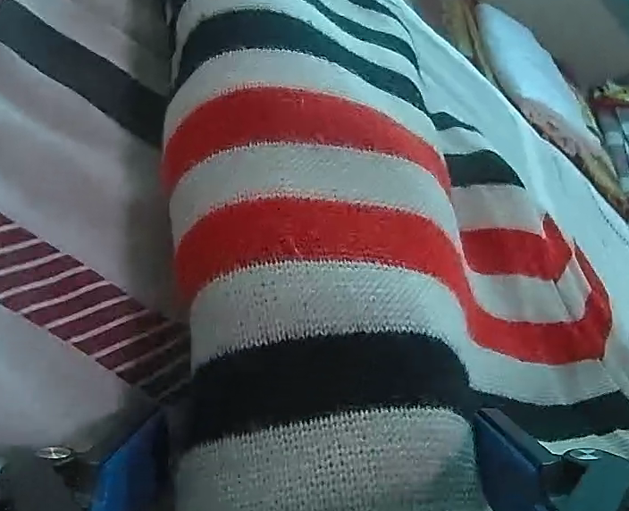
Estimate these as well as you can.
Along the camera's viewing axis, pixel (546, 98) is 1.408 m out.
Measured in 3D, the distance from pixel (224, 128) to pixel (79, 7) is 0.090 m.
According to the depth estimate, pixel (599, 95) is 1.885 m from the camera.
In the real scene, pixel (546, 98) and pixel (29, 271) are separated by 1.440 m, point to point.
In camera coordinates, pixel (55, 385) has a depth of 0.132 m.
